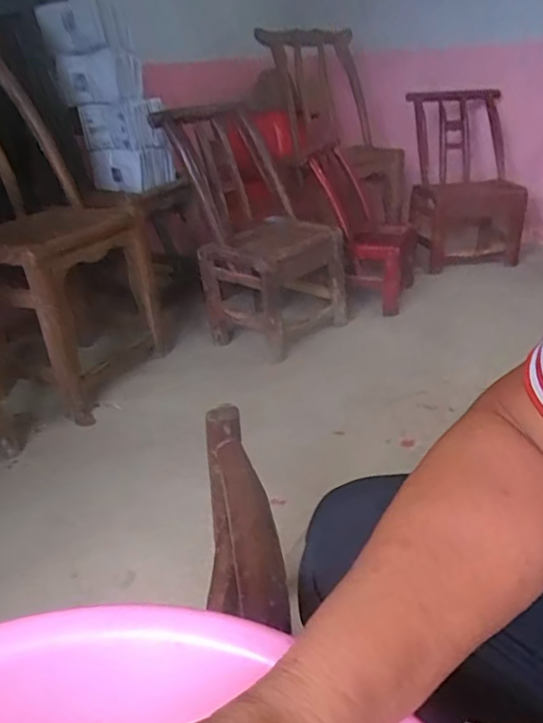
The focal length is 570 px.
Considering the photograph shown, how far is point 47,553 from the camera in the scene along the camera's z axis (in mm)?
995

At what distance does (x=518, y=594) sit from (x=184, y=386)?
1380mm

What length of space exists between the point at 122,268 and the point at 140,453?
59.1 cm

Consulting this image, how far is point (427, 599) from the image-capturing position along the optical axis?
245 mm

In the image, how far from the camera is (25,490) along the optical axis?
44.80 inches

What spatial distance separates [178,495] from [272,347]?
653 millimetres

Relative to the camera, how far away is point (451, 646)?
24.9 cm

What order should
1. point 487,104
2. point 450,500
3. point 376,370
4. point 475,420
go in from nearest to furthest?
point 450,500
point 475,420
point 376,370
point 487,104

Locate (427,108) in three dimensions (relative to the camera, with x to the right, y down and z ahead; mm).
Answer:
(680, -1094, 2538)

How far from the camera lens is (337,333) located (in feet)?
6.16

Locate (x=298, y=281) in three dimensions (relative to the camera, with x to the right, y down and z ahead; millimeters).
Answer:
(83, -239, 1748)

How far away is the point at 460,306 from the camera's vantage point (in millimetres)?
2247

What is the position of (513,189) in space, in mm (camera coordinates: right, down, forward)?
(1043, -740, 2487)

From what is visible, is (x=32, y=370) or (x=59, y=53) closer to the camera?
(x=32, y=370)

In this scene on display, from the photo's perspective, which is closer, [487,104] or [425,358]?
[425,358]

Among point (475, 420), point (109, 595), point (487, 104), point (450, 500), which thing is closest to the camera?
point (450, 500)

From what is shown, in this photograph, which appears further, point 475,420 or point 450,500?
point 475,420

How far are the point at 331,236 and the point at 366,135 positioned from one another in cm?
112.8

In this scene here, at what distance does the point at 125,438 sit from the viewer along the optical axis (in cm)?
133.4

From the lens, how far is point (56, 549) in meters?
1.01

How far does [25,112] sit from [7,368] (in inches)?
23.68

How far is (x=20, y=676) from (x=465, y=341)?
2084mm

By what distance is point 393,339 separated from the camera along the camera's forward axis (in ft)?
6.66
